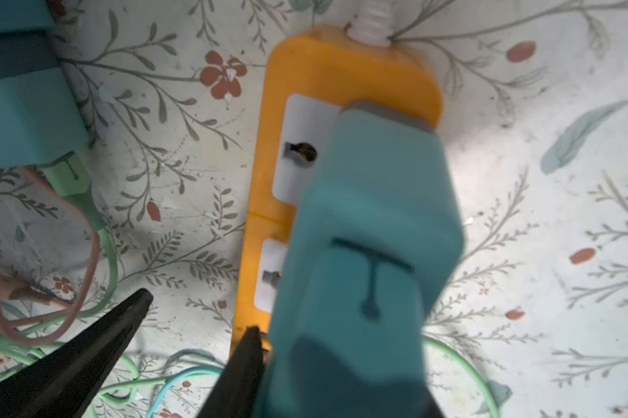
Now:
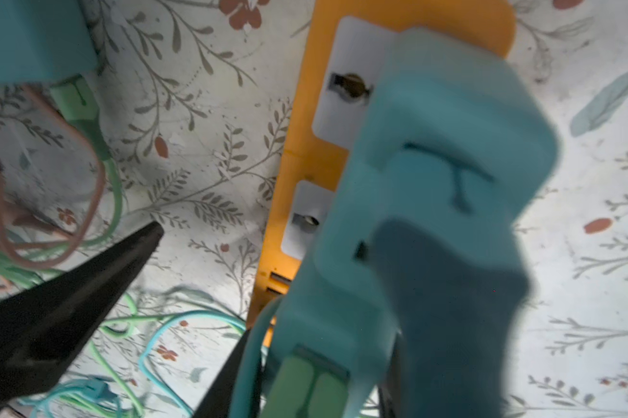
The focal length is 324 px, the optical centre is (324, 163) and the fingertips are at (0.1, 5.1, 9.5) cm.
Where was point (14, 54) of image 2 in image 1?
[7, 142]
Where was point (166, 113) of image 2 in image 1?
[156, 179]
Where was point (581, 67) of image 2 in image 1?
[542, 111]
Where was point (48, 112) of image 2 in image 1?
[42, 186]
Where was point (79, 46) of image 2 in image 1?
[69, 126]
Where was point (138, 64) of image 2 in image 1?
[127, 136]
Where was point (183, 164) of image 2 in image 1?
[176, 226]
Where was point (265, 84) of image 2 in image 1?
[249, 146]
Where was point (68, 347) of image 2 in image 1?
out of view
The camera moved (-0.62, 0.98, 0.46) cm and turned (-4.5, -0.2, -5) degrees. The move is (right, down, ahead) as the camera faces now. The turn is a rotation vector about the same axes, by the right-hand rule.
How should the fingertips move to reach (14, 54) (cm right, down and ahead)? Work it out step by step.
Same point in image 1: (7, 142)
Lens distortion: small, but non-square pixels can throw off triangulation
Estimated depth: about 12.1 cm
Right of the camera: about -11.6 cm
Down from the camera: about -3.8 cm
Offset = (right, down, depth) - fingertips = (-11.6, -3.8, 12.1) - (0.1, 5.1, 9.5) = (-11.7, -8.9, 2.6) cm
Between the fingers? no
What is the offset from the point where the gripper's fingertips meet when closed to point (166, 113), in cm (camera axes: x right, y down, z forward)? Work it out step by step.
Same point in image 1: (156, 179)
Lens distortion: small, but non-square pixels can throw off triangulation
Estimated depth: about 14.9 cm
Right of the camera = (x - centre x) * depth / focal length = (166 - 324) * 14.9 / 324 = -7.3 cm
Down from the camera = (y - centre y) * depth / focal length = (113 - 163) * 14.9 / 324 = -2.3 cm
Offset = (right, down, depth) - fingertips = (-7.3, -2.3, 14.9) - (0.1, 5.1, 9.5) = (-7.4, -7.4, 5.4) cm
Between the fingers? no
